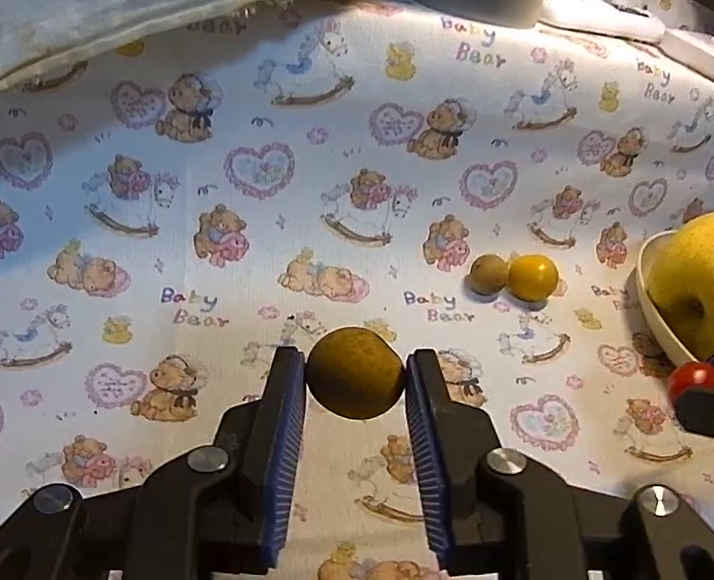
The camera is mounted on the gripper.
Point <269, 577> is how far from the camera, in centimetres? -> 15.9
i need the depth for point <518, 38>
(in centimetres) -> 23.7
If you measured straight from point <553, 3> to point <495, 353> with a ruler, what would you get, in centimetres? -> 21.8
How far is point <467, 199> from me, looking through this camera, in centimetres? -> 29.5
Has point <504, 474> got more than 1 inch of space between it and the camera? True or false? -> True.
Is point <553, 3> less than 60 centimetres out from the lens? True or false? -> True.
